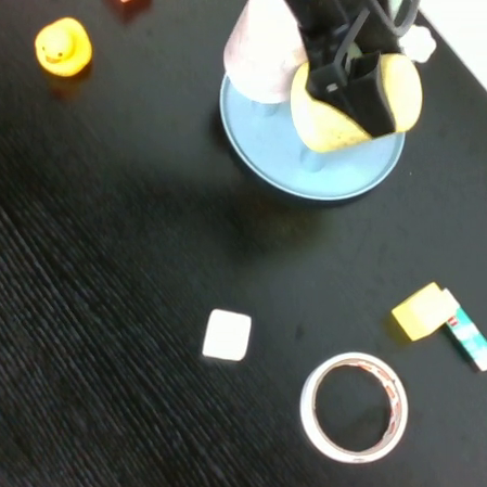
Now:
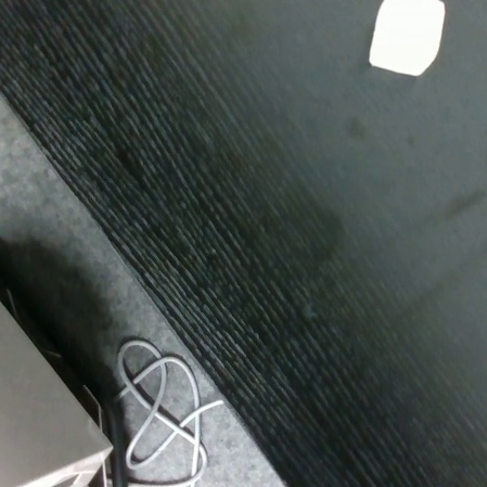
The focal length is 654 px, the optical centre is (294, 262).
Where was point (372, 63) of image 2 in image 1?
[205, 354]
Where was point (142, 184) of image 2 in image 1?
[33, 460]
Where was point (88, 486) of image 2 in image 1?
out of view
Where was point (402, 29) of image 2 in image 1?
[222, 336]
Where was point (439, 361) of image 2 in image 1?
out of view
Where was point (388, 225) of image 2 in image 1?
[214, 474]
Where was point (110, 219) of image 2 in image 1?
out of view
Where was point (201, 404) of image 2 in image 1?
out of view
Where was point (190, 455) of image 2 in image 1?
out of view
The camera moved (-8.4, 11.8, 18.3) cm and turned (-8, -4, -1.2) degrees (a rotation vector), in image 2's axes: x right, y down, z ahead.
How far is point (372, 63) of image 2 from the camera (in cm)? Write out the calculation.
Same point in image 1: (205, 354)
Lens distortion: small
With the camera's turn undone = (205, 354) rotated by (8, 4, 1.2) degrees = (251, 260)
Shift in y = 260 - 63 = 197 px
Pixels from centre = 260 - 262 = -2 px
Depth = (focal length × move down - pixels from centre × move ahead) / shift = (654 × 11.8 - (-2) × 18.3) / 197 = (7717.2 - (-36.6)) / 197 = 7753.8 / 197 = 39.4 cm
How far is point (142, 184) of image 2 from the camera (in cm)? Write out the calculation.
Same point in image 1: (33, 460)
Lens distortion: small
With the camera's turn undone = (33, 460) rotated by (8, 4, 1.2) degrees = (89, 355)
Shift in y = 355 - 184 = 171 px
Pixels from centre = 355 - 262 = 93 px
Depth = (focal length × move down - pixels from centre × move ahead) / shift = (654 × 11.8 - 93 × 18.3) / 171 = (7717.2 - 1701.9) / 171 = 6015.3 / 171 = 35.2 cm
